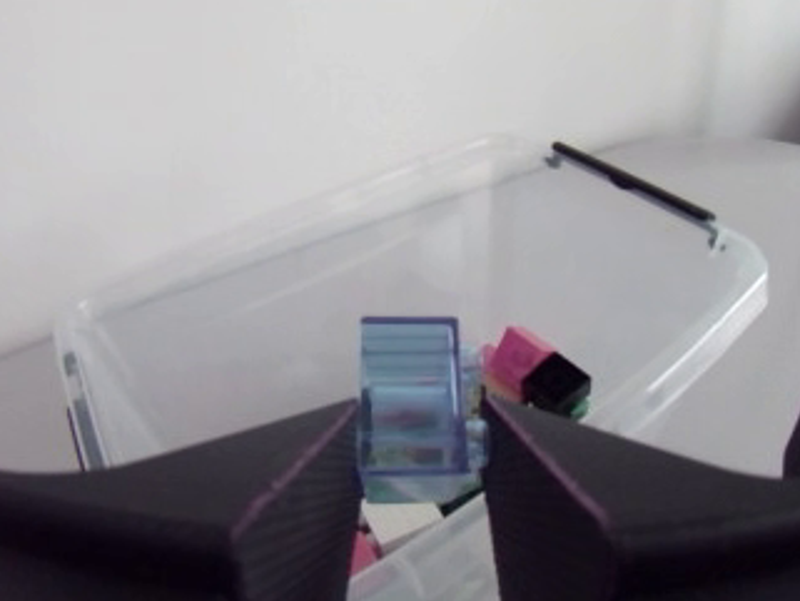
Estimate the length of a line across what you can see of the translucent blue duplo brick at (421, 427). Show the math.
Real span ≈ 3.6 cm
Opposite edges: (421, 317), (421, 502)
Span in pixels = 502 − 317 = 185 px
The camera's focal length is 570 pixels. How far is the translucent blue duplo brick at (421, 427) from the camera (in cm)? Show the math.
Distance from the camera = focal length × real span / span in pixels = 570 × 3.6 / 185 = 11.1 cm
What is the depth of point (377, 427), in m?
0.100
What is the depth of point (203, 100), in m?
0.452
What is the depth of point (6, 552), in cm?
3.7
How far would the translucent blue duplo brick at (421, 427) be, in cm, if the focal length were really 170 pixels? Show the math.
Distance from the camera = focal length × real span / span in pixels = 170 × 3.6 / 185 = 3.3 cm
